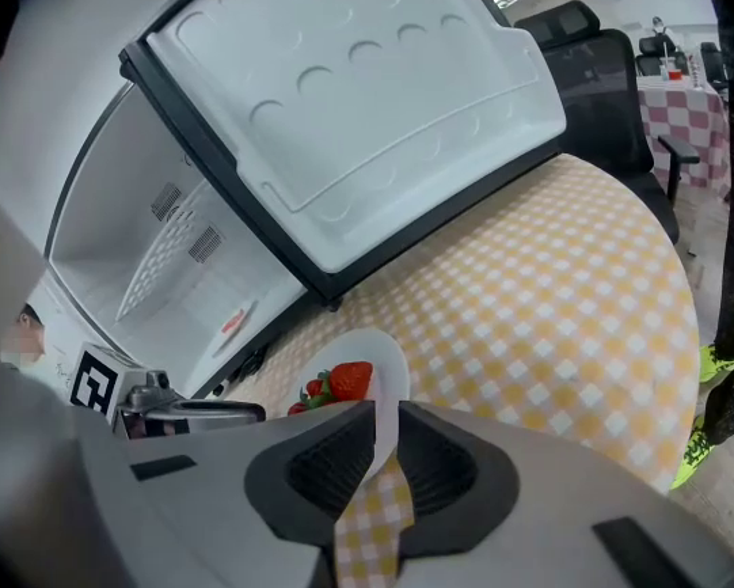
Operator: What's the camera depth reading for point (432, 144)?
a) 18.9 centimeters b) 11.5 centimeters
Robot: a)
Operator: How far from the camera would you say point (361, 474) is?
a) 12.0 centimeters b) 8.2 centimeters c) 5.6 centimeters d) 3.8 centimeters
Robot: b)
Operator: How far is point (217, 151) from me, looking through this camera?
a) 27.8 centimeters b) 16.0 centimeters
Robot: b)
Operator: How far away does point (354, 374) sit from the point where this was shot?
a) 14.8 centimeters b) 24.3 centimeters c) 39.9 centimeters d) 9.0 centimeters
Robot: a)
Operator: Is point (478, 378) nearer to the camera than point (299, 132), or the other way round?
a) point (478, 378) b) point (299, 132)
Robot: a)
Operator: Find the distance between point (311, 269) and the camera.
a) 23.4 centimeters b) 52.8 centimeters c) 35.2 centimeters
Robot: a)
